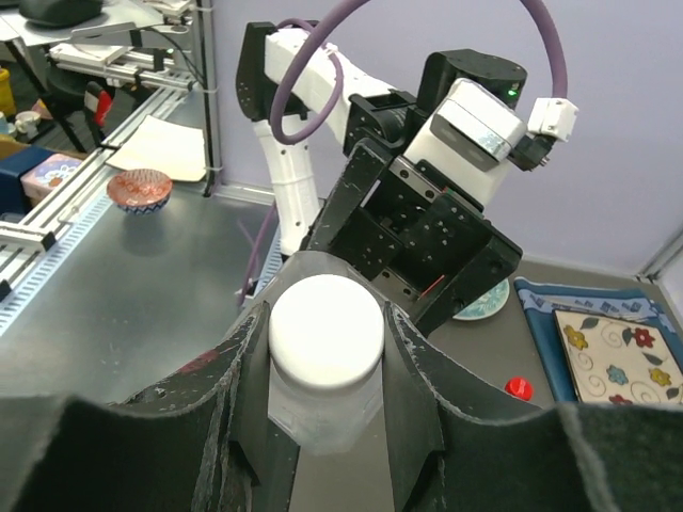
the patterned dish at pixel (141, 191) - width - 11.5 cm
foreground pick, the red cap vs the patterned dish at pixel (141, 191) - the red cap
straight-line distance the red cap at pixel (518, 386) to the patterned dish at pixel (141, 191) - 73.4 cm
